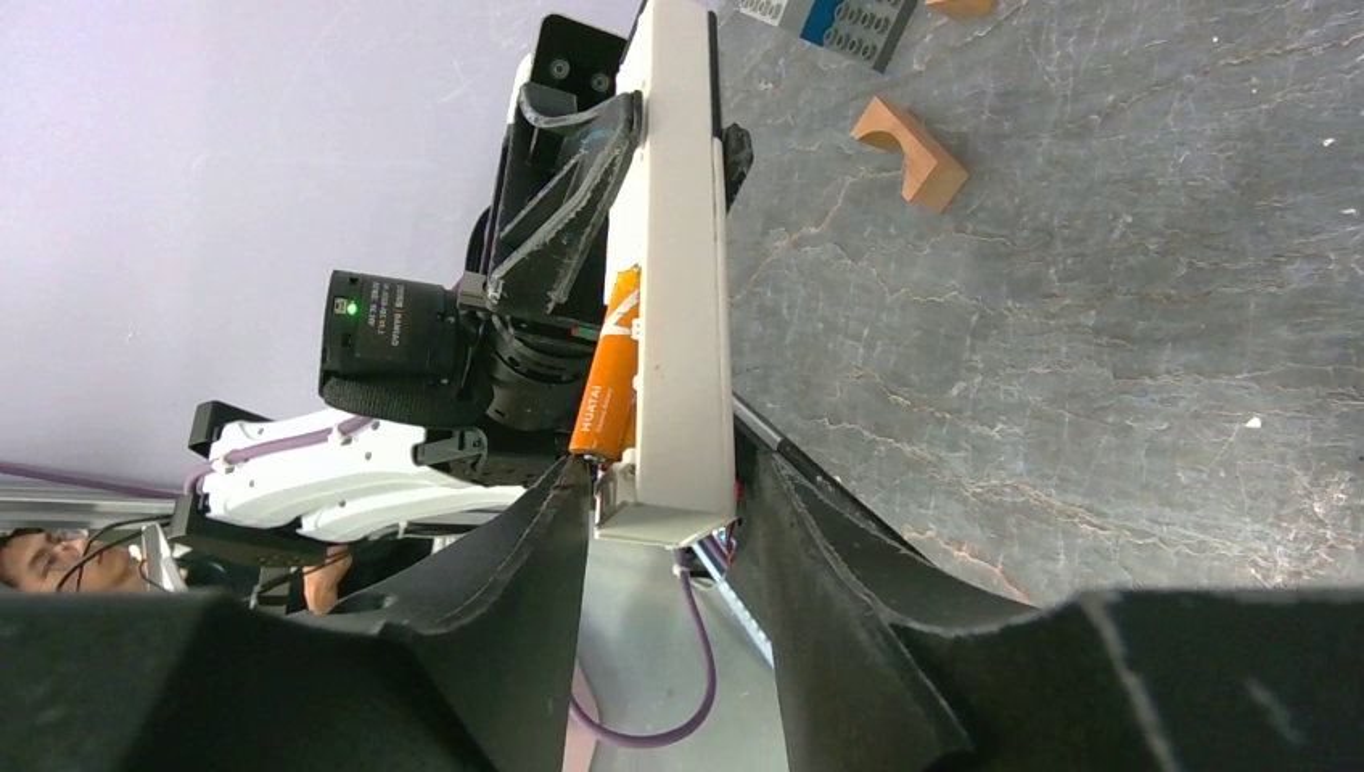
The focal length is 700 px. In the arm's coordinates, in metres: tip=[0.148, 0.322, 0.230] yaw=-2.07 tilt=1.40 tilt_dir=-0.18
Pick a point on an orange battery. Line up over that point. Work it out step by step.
Orange battery: pixel (608, 394)
Going straight down, the gripper lands at: (1203, 526)
Offset right in the picture ≈ -0.002 m
Offset up in the picture ≈ 0.015 m
Picture right, in the arm's axes = (cos(yaw), sin(yaw)) = (cos(-2.07), sin(-2.07)) = (-0.479, -0.878)
Picture up, in the arm's axes = (-sin(yaw), cos(yaw)) = (0.878, -0.479)
Move = offset right × picture right + offset up × picture up = -0.002 × (-0.479, -0.878) + 0.015 × (0.878, -0.479) = (0.014, -0.005) m
Goal = tip + move = (0.148, 0.322) + (0.014, -0.005) = (0.162, 0.317) m
Distance to move = √(0.014² + (-0.005)²) = 0.015 m
Lined up to begin with (within 0.02 m)? 0.015 < 0.02, so yes
